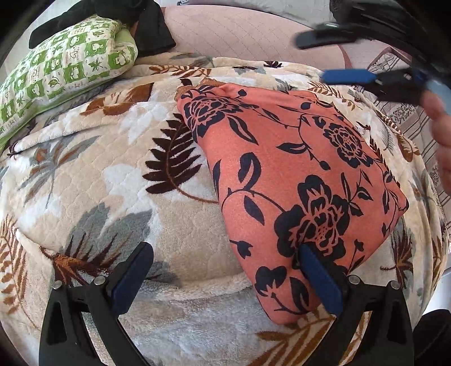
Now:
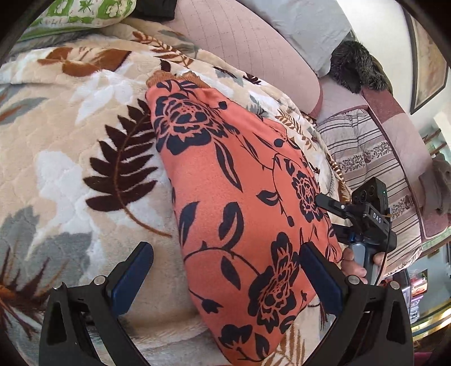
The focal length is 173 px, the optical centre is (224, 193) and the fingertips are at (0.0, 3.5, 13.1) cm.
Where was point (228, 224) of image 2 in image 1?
[245, 169]
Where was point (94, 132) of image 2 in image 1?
[144, 145]
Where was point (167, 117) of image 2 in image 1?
[193, 115]
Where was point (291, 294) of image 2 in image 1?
[339, 242]
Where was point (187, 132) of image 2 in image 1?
[207, 118]
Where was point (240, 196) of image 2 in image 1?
[255, 148]
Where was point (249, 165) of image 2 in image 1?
[267, 126]
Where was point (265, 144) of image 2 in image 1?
[289, 110]
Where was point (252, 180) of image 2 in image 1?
[271, 136]
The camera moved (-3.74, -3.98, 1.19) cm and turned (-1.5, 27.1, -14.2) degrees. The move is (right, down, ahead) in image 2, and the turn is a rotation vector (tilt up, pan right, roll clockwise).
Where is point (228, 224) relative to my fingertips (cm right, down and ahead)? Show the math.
In image 1: (245, 169)
Lens distortion: small
With the camera's turn undone = (245, 169) rotated by (1.5, -27.1, 14.2) degrees = (168, 159)
Disparity in y = 159 - 224 = -65 px
Pixels from centre = 159 - 193 = -34 px
Depth = (focal length * move down - pixels from centre * move ahead) / disparity = (173 * (-3.98) - (-34) * 1.19) / (-65) = (-688.54 - (-40.46)) / (-65) = -648.08 / (-65) = 10.0 cm
Right of the camera = (x - centre x) * depth / focal length = (228 - 224) * 10.0 / 173 = 0.2 cm
Down from the camera = (y - centre y) * depth / focal length = (224 - 193) * 10.0 / 173 = 1.8 cm
From the fingertips = (right, down, depth) - fingertips = (0.2, 1.8, 10.0) - (0.0, 3.5, 13.1) = (0.2, -1.7, -3.1) cm
If I closed now, would that point be between the fingertips? no
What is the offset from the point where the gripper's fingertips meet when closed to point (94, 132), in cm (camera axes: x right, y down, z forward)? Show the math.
In image 1: (144, 145)
Lens distortion: too large to triangulate
Estimated depth: about 11.3 cm
Right of the camera: about -11.5 cm
Down from the camera: about -5.4 cm
From the fingertips = (right, down, depth) - fingertips = (-11.5, -5.4, 11.3) - (0.0, 3.5, 13.1) = (-11.5, -8.9, -1.8) cm
If I closed now, would that point be between the fingertips? no
